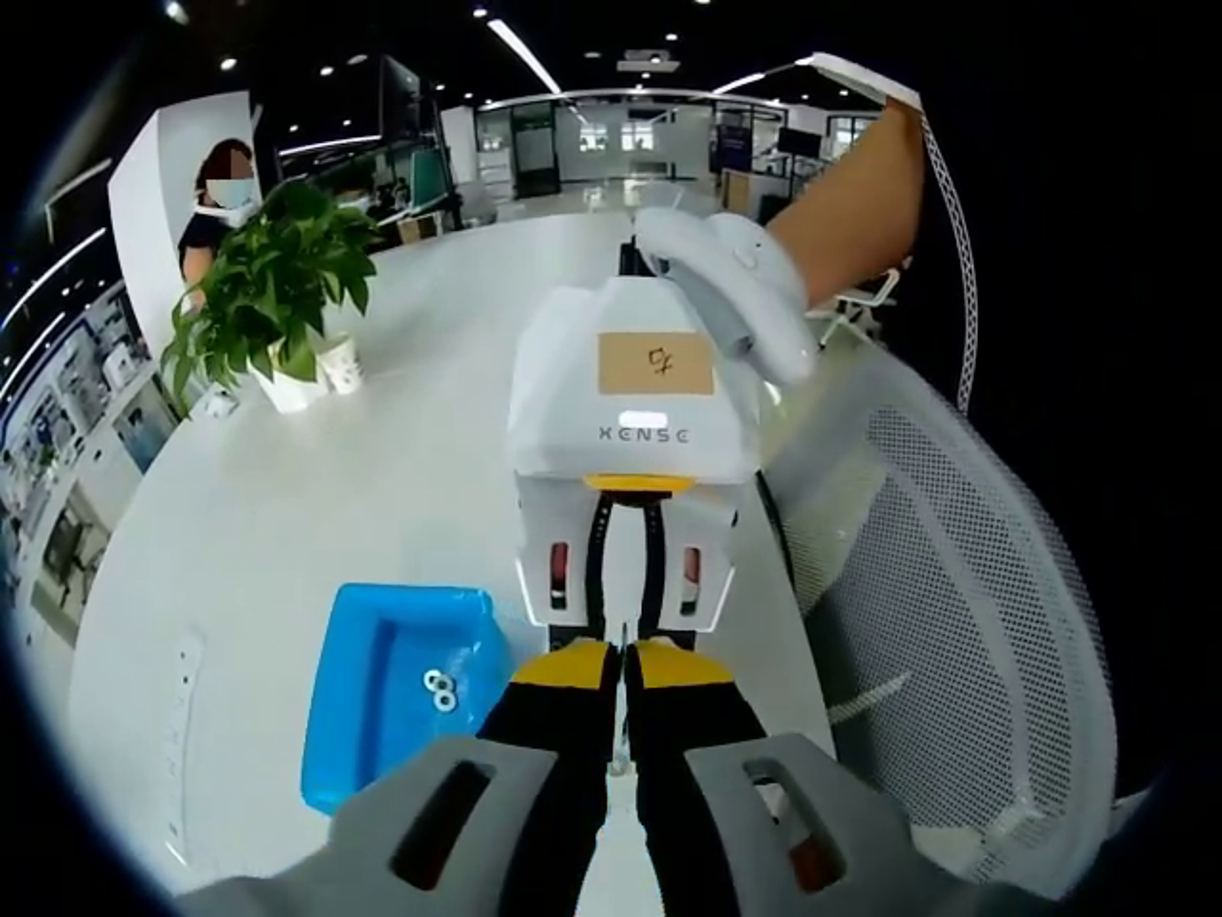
**Please give distance of the blue container at pixel [375, 717] from the tan label at pixel [638, 362].**
about 29.2 centimetres

**What is the maximum extent of the tan label?**
about 2.5 centimetres

**What's the depth to the blue container?**
about 20.3 centimetres

**Need depth of the tan label from the camera.**
about 8.7 centimetres

